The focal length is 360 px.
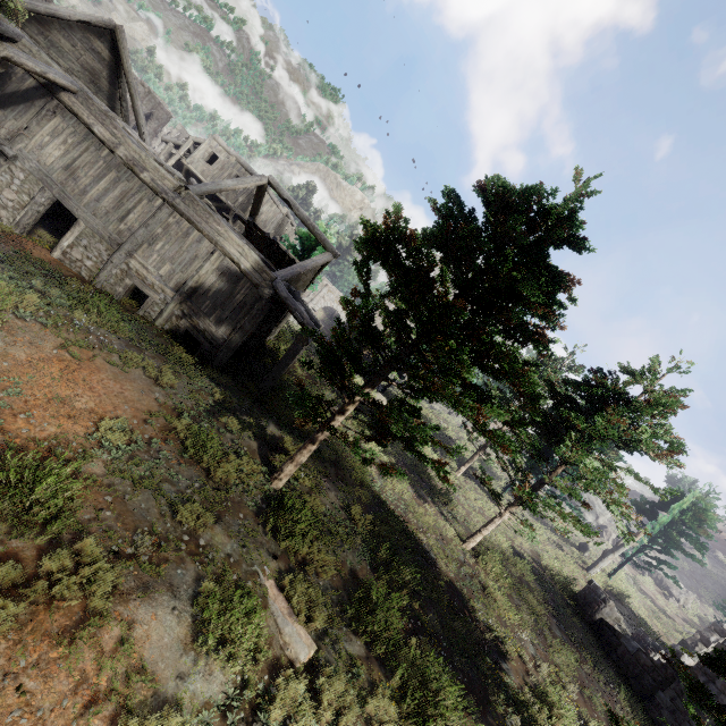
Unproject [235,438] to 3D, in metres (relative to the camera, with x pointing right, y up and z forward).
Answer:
(-3.69, -2.18, 10.49)

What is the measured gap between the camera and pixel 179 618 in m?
5.36

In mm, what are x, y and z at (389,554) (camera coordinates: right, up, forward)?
(764, -5475, 10398)

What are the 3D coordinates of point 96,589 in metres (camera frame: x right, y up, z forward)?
(-3.51, -2.98, 4.79)

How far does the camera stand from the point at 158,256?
43.2 feet

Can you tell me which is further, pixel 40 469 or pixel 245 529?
pixel 245 529

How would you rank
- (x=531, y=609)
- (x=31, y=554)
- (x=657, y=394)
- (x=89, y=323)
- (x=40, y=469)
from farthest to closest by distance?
(x=531, y=609) > (x=657, y=394) > (x=89, y=323) > (x=40, y=469) > (x=31, y=554)

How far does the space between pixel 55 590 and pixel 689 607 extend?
60348mm

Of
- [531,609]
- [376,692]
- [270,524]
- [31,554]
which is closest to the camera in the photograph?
[31,554]

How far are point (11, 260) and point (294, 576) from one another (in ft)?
36.7

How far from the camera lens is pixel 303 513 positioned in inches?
358

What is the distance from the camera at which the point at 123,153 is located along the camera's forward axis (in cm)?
1271

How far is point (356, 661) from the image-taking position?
703cm

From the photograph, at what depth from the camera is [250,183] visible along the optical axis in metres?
16.5

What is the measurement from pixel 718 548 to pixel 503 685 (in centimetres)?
8892

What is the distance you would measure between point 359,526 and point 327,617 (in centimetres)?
351

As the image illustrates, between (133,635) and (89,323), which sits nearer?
(133,635)

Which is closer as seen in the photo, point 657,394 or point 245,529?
point 245,529

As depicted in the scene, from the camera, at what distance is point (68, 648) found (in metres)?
4.20

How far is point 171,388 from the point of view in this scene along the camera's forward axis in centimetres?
1002

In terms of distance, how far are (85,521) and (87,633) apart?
177 centimetres

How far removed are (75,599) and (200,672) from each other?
195 centimetres

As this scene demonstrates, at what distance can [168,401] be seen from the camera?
9.31 m
